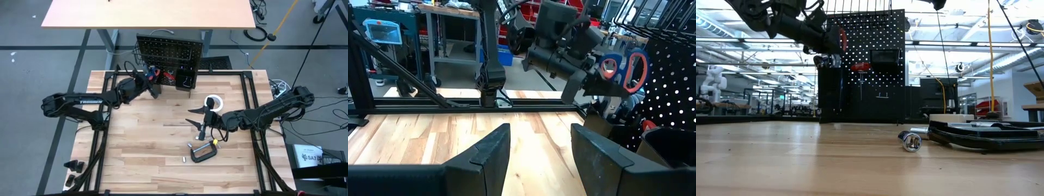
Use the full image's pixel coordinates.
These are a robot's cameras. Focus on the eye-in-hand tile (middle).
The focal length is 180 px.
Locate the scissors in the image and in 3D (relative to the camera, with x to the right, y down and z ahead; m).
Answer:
(623, 69), at (0.183, -0.054, 0.318)

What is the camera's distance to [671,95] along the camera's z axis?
1.044 feet

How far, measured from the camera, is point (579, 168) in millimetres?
90

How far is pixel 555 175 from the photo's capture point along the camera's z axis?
1.416 ft

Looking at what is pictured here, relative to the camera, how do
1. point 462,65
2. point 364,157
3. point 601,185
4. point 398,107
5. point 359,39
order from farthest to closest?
point 462,65
point 398,107
point 359,39
point 364,157
point 601,185

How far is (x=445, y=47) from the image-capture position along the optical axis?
2611 millimetres

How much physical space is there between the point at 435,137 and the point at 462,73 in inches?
93.55

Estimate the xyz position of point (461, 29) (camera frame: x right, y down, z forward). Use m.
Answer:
(-1.063, -1.185, 3.005)

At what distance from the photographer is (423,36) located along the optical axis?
245.4 centimetres

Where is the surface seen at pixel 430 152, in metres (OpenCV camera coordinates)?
(-0.229, 0.133, 0.436)

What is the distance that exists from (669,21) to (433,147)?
0.591 meters

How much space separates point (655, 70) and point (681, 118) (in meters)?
0.107

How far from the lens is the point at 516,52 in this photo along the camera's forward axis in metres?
0.394

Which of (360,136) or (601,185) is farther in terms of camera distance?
(360,136)

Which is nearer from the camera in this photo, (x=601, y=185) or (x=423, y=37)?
(x=601, y=185)

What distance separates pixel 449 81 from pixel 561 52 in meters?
2.338

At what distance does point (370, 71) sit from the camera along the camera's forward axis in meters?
2.023

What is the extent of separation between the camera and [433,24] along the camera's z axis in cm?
216.7
